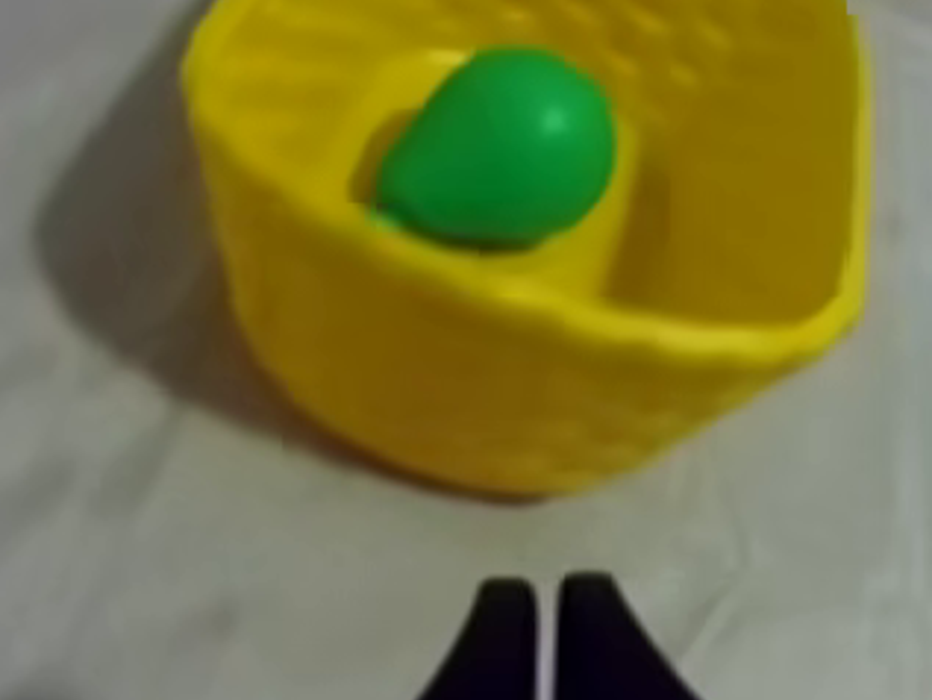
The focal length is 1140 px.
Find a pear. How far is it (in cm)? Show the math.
Position in the image: (501, 145)
Edges: (431, 99), (578, 221)
Span in pixels = sqrt((578 - 431)^2 + (221 - 99)^2) = 191 px
Real span: about 6.8 cm
Distance = focal length * real span / span in pixels = 1140 * 6.8 / 191 = 40.6 cm
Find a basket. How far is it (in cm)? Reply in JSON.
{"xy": [501, 372], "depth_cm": 28.3}
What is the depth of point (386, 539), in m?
0.339
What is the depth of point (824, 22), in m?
0.396
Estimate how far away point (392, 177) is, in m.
0.409
